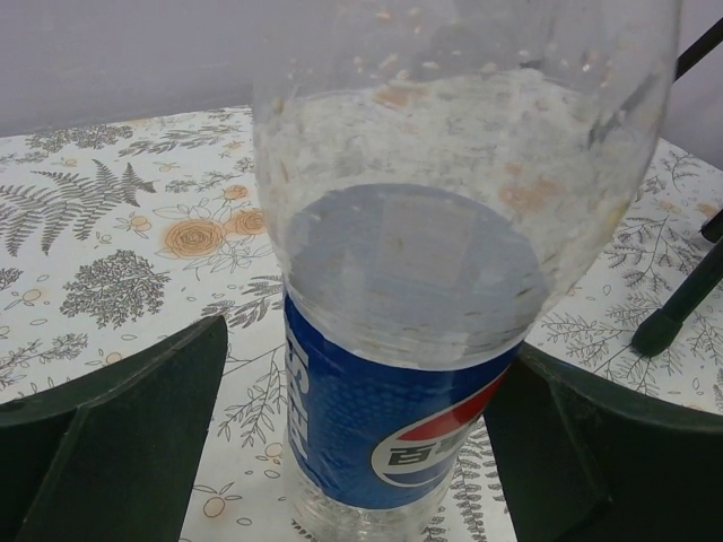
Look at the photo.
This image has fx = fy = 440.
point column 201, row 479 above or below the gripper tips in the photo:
below
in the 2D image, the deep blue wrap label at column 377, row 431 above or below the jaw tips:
below
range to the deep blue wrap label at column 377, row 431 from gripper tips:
5.5 centimetres
